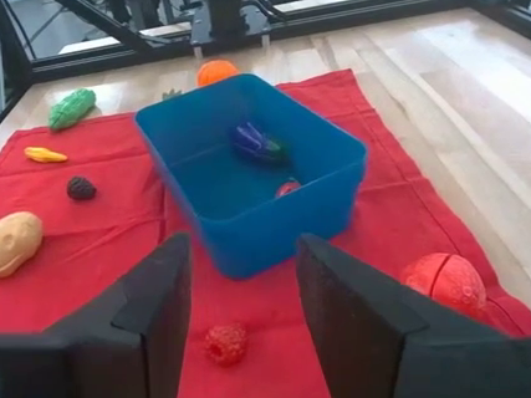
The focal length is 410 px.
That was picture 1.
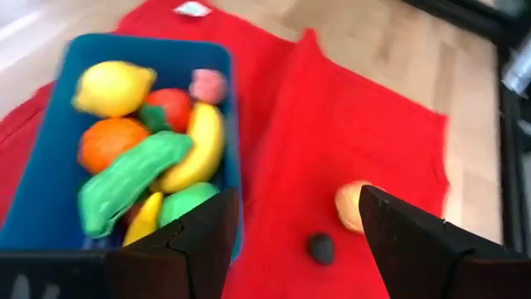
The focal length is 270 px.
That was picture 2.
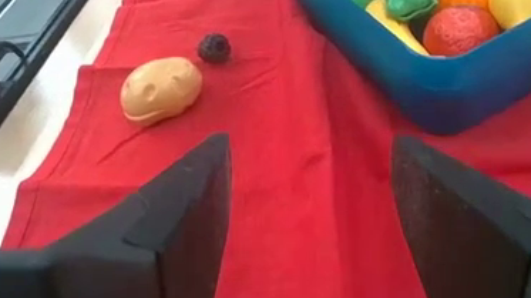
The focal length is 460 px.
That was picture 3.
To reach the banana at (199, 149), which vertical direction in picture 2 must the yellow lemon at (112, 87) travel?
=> down
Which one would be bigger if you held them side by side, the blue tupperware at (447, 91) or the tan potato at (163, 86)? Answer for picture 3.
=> the blue tupperware
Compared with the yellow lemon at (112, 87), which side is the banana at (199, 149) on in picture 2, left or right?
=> right
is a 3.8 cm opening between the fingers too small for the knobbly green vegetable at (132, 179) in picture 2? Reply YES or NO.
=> NO
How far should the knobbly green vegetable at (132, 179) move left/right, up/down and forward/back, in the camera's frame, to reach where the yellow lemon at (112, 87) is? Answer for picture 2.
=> left: 2.8 cm, then up: 6.8 cm, then forward: 2.5 cm
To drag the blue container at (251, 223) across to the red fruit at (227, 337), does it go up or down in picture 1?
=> down
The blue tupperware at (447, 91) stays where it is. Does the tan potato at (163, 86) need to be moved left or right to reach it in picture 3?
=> right
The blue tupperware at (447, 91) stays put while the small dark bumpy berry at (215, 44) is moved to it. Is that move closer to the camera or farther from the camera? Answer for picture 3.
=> closer
